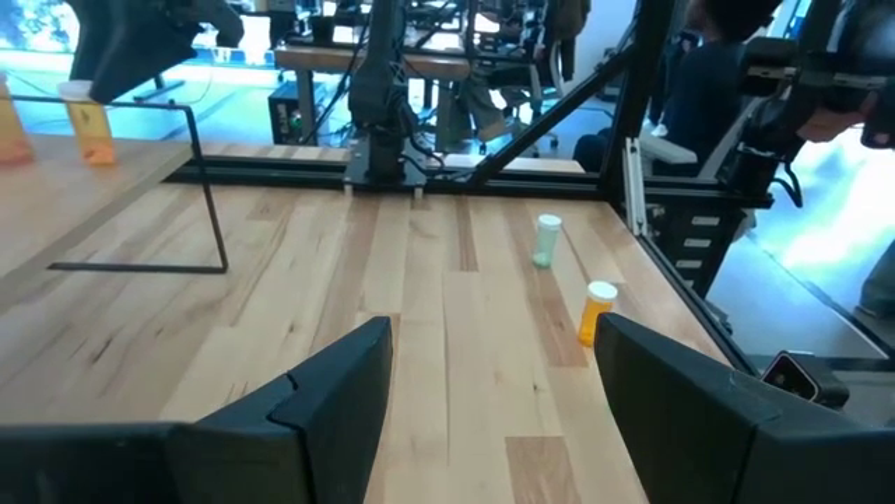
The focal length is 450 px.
[INFO] TCP approach distance the white cap at pixel (x=602, y=289): 292 mm
[INFO] left or right from the gripper to the white cap at pixel (x=602, y=289): Right
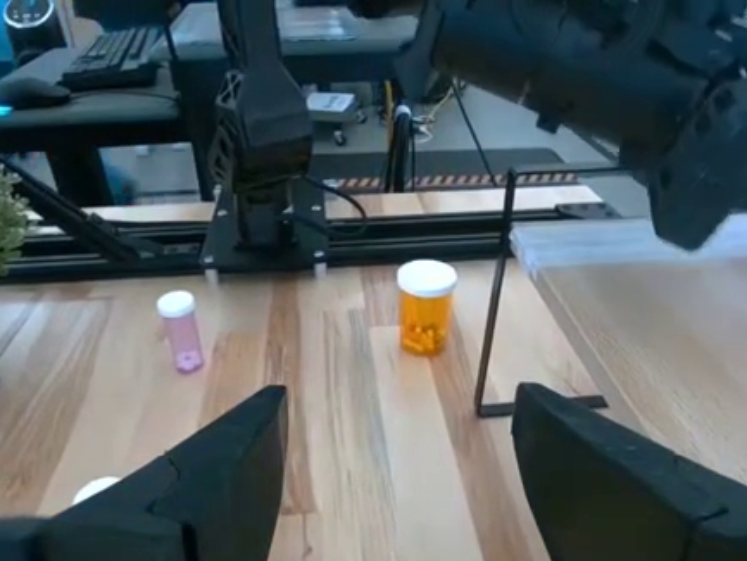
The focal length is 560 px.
[INFO] TCP approach distance the small orange medicine bottle at pixel (x=425, y=277): 317 mm
[INFO] left or right from the gripper to the pink white-capped bottle at pixel (x=176, y=302): Left
